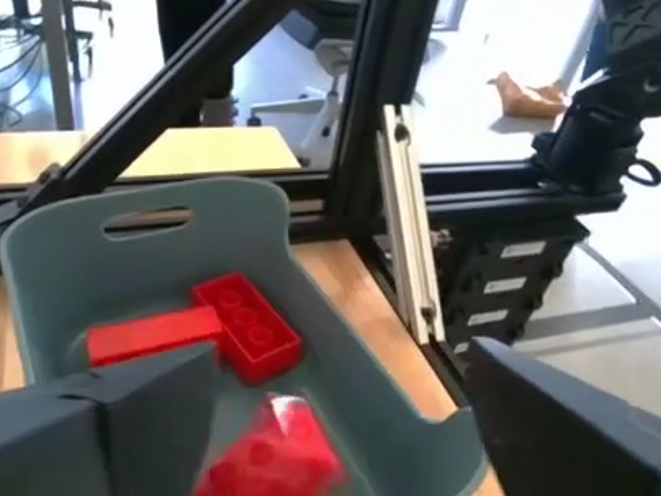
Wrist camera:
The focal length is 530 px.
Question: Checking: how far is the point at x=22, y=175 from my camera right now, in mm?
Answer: 386 mm

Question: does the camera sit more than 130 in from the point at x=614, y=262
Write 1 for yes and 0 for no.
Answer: 0

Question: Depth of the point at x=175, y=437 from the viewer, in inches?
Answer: 3.1 in

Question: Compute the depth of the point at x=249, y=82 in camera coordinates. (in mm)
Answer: 2304 mm

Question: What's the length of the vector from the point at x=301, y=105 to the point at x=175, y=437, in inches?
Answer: 86.3 in

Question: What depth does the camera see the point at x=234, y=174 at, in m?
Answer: 0.442 m

